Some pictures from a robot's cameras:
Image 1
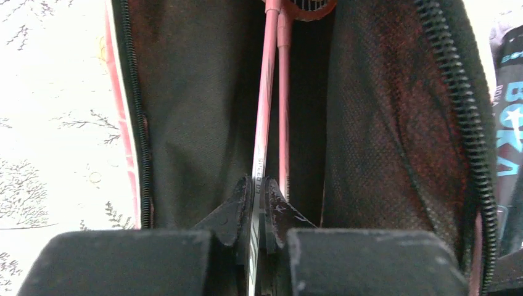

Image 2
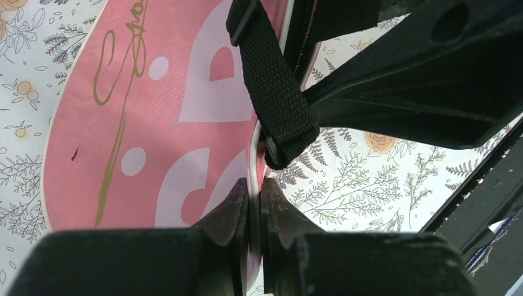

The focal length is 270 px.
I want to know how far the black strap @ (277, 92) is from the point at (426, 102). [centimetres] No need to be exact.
Approx. 5 centimetres

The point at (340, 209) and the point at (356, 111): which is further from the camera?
The point at (340, 209)

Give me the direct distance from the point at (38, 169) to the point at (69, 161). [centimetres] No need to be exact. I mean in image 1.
Approx. 2 centimetres

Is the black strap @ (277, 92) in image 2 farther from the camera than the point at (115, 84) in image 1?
Nope

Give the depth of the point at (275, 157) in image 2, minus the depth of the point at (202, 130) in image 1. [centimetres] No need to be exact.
-9 centimetres

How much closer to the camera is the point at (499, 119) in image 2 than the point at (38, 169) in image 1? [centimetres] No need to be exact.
9 centimetres

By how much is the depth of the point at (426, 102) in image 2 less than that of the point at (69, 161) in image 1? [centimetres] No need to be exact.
9 centimetres

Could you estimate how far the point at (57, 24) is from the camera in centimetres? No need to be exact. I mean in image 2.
Approx. 25 centimetres

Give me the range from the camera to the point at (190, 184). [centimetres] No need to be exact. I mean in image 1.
Approx. 20 centimetres

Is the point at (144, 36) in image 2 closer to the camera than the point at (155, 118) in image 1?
Nope

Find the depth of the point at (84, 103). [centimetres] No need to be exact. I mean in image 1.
Approx. 18 centimetres

